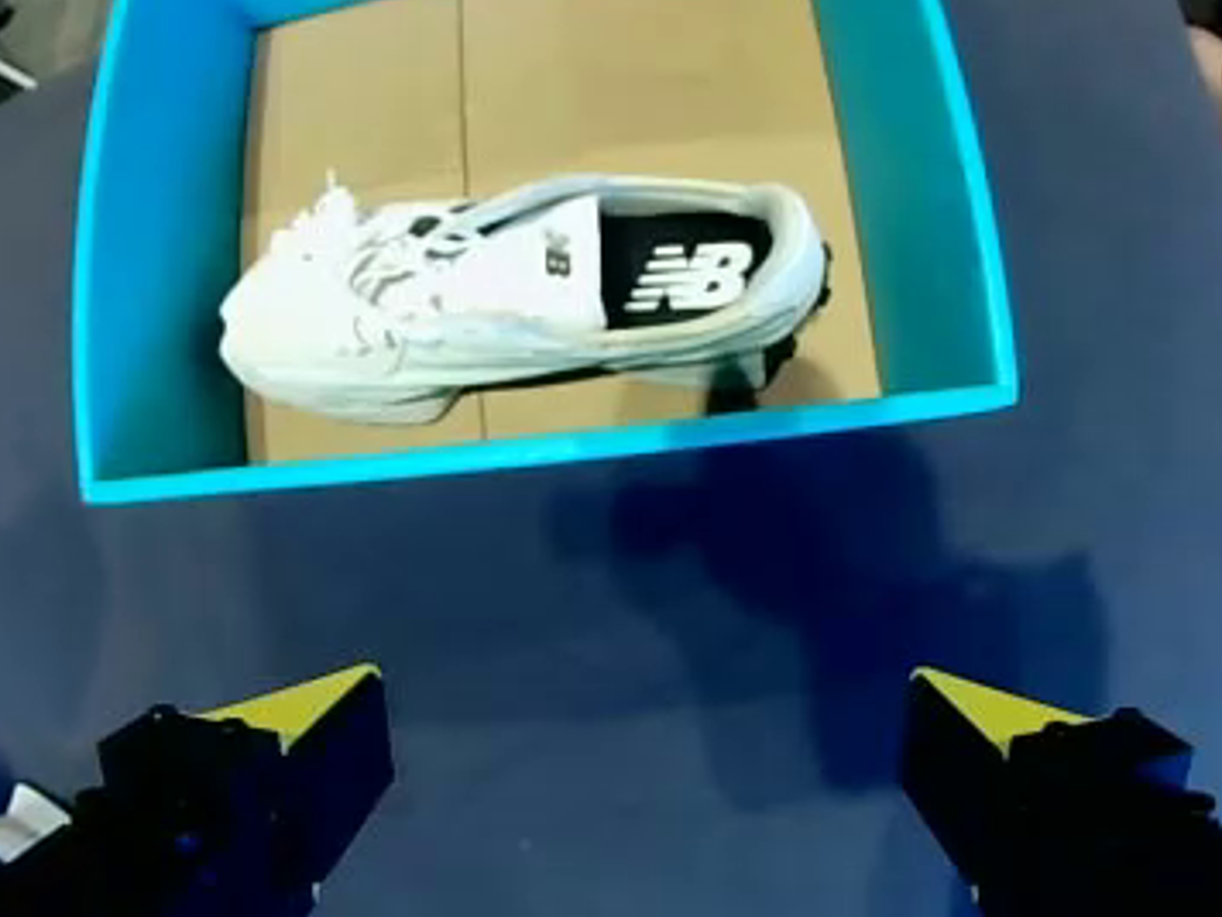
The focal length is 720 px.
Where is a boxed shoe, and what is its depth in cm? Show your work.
Pixel: (537, 297)
Edges: (521, 188), (527, 384)
Apparent size = √((527 − 521)² + (384 − 188)²) = 196 px
Actual size ≈ 7.9 cm
Depth = focal length × actual size ÷ apparent size = 720 × 7.9 ÷ 196 = 29.0 cm
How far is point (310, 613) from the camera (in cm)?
37.3
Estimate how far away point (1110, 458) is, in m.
0.374
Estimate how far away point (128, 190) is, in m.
0.264
